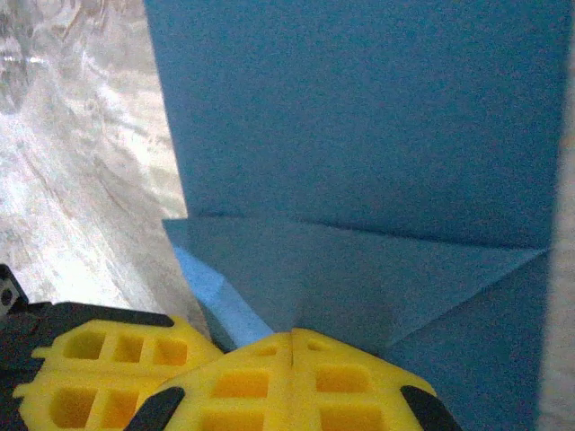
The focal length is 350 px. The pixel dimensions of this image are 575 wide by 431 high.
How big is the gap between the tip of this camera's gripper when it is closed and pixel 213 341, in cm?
4.5

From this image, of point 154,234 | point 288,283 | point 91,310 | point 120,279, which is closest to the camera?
point 288,283

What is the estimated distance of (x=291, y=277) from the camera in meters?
0.088

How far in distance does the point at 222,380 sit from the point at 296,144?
52 millimetres

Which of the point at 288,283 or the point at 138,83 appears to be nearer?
the point at 288,283

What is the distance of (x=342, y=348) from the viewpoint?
78 millimetres

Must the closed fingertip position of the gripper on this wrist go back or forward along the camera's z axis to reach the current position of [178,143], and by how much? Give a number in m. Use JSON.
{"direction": "forward", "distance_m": 0.019}

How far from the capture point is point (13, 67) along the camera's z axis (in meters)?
0.237

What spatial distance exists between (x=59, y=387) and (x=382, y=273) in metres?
0.088

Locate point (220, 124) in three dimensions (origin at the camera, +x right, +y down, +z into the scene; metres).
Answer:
(-0.018, -0.025, 0.095)

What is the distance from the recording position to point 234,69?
0.282ft

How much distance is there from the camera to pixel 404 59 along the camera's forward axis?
0.057 metres

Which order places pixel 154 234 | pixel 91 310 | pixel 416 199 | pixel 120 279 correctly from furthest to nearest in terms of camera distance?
1. pixel 120 279
2. pixel 154 234
3. pixel 91 310
4. pixel 416 199

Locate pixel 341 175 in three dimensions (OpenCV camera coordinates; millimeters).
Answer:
(11, -8, 71)

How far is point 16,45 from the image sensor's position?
21.8 centimetres

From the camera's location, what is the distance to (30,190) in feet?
1.000

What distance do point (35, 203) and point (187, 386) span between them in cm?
31.1

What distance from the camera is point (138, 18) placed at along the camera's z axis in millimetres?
111

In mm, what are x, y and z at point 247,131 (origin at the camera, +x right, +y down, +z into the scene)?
(-10, -21, 88)

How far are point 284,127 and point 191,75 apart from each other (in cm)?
3.8

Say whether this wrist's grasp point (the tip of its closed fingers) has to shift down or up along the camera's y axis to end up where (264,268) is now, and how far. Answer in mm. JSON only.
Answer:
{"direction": "up", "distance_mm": 21}

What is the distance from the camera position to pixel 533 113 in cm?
4.7

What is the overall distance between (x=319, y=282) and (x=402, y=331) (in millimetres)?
21

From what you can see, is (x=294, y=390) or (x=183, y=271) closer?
(x=294, y=390)

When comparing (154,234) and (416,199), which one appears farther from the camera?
(154,234)

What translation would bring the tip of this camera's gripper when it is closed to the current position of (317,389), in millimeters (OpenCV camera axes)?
(5, -1, -24)

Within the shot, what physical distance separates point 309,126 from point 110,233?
14.8 cm
